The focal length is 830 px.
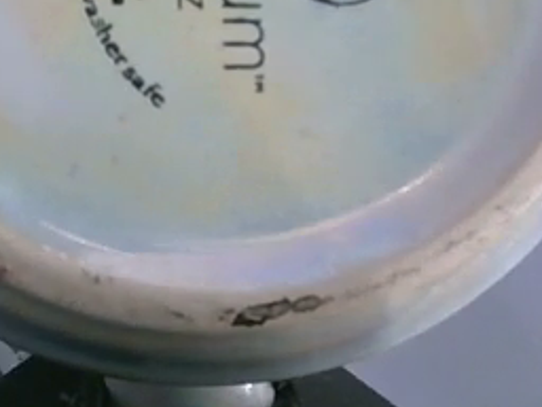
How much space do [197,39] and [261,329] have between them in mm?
26

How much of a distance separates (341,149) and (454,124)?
0.011 metres

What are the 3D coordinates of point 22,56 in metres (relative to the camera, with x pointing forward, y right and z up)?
(0.072, -0.022, 0.013)

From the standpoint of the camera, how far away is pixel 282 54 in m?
0.073

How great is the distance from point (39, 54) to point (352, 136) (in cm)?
2.9

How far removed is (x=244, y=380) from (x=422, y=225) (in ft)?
0.074

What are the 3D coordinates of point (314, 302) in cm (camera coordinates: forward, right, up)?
(7.2, 0.4, -0.9)

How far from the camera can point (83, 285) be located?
0.074m

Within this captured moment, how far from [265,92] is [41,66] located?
0.020 metres

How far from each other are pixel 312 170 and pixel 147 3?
0.068 feet

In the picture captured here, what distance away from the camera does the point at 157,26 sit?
72mm

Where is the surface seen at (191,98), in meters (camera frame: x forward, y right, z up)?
(0.072, -0.007, 0.009)

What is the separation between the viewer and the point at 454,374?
851 mm

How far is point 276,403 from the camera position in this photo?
10.1cm

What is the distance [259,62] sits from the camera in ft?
0.238

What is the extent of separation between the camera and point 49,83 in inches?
2.85

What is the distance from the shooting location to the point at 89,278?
2.91 inches

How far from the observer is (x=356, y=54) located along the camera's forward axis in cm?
7.4
